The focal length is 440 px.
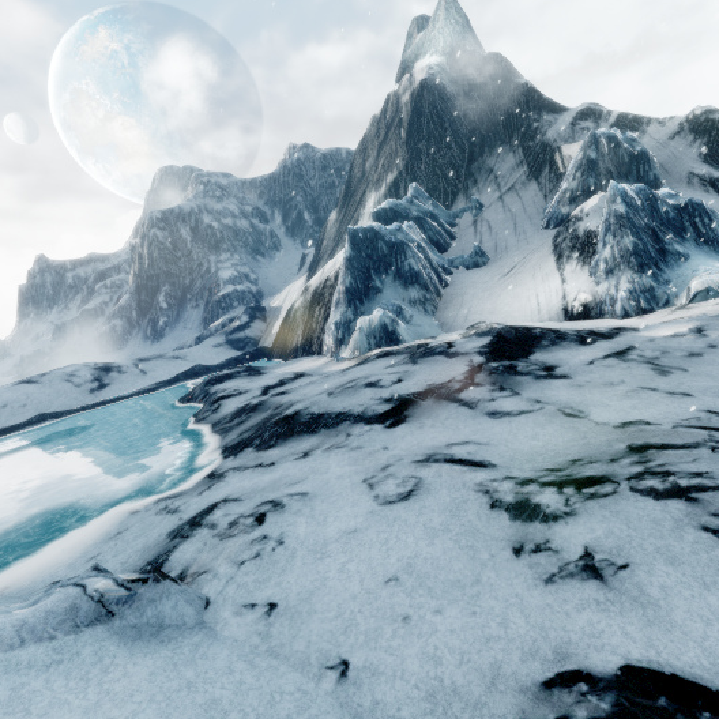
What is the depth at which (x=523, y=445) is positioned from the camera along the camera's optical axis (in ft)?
24.2

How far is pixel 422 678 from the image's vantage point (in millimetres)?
3339

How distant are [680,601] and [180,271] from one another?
223 feet

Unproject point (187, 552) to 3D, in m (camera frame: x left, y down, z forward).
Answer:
(2.44, 2.72, 6.20)

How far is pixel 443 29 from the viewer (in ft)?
159

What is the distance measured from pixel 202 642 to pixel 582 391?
8400mm

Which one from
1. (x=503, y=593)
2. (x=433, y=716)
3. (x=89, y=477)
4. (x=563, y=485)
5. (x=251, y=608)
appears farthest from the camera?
(x=89, y=477)

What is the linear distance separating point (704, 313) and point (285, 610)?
15.0 meters

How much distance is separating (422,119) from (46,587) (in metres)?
46.0

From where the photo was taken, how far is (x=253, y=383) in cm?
2104

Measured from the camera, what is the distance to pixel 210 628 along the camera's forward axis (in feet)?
14.3

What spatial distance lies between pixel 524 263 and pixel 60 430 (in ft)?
87.8

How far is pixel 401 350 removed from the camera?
17002 millimetres

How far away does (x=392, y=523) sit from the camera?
18.8 ft

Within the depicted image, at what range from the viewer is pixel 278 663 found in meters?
3.75

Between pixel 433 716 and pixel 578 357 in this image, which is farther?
pixel 578 357

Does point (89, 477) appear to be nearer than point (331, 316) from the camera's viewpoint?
Yes

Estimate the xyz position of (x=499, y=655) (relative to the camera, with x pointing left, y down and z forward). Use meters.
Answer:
(-1.07, 2.27, 3.38)

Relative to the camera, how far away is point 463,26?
4808 centimetres

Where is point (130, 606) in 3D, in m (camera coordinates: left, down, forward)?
(2.40, 2.58, 4.60)

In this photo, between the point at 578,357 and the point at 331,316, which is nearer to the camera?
the point at 578,357

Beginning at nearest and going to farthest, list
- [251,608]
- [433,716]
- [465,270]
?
[433,716] → [251,608] → [465,270]

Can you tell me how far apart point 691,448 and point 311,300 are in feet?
89.9
